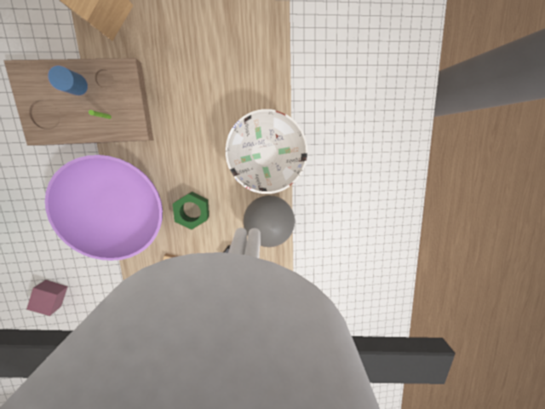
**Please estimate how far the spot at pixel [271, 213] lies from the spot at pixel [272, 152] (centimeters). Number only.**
8.4

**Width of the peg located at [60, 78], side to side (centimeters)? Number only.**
2.2

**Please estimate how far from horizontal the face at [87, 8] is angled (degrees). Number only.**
0

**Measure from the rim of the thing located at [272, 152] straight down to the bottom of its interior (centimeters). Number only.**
4.5

